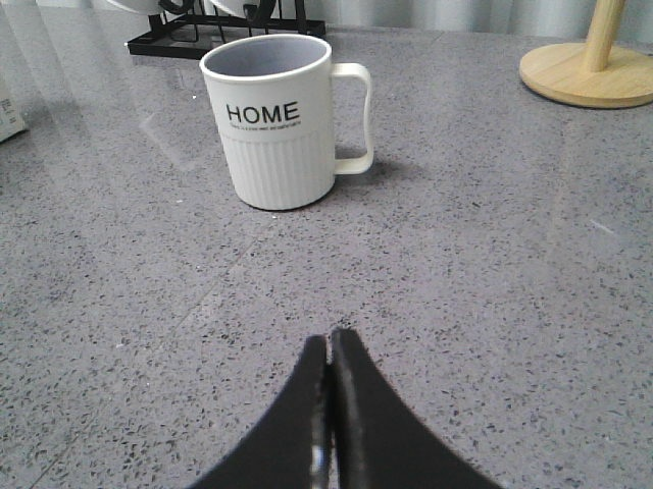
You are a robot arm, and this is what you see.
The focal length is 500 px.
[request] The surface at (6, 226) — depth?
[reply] 358 mm
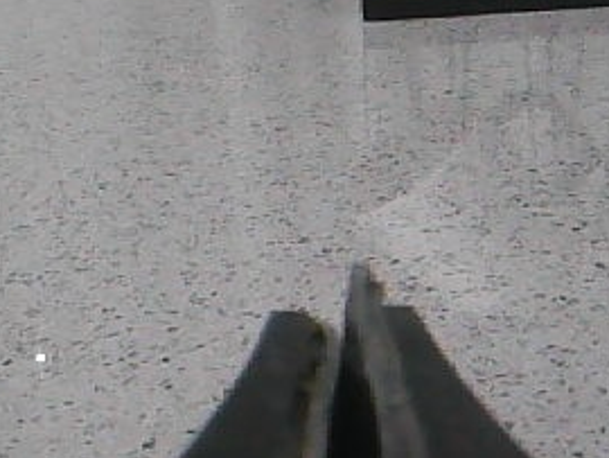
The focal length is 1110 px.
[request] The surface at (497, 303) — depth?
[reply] 306 mm
